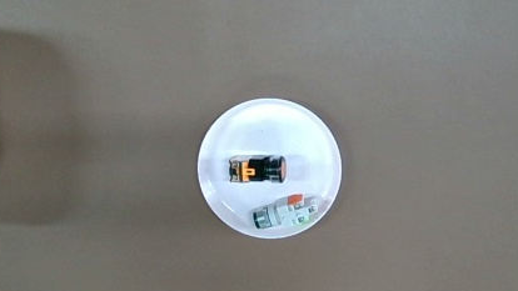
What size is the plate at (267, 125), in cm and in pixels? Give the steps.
True span ≈ 18.4 cm
Opposite edges: (198, 168), (340, 168)
Span in the image = 340 - 198 = 142 px
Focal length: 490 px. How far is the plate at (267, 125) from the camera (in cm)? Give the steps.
Depth = focal length * true span / span in the image = 490 * 18.4 / 142 = 63.5 cm
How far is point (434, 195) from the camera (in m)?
0.643
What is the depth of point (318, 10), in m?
0.602
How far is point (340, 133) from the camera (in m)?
0.630
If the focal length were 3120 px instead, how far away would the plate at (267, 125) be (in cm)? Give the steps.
Depth = focal length * true span / span in the image = 3120 * 18.4 / 142 = 404.3 cm
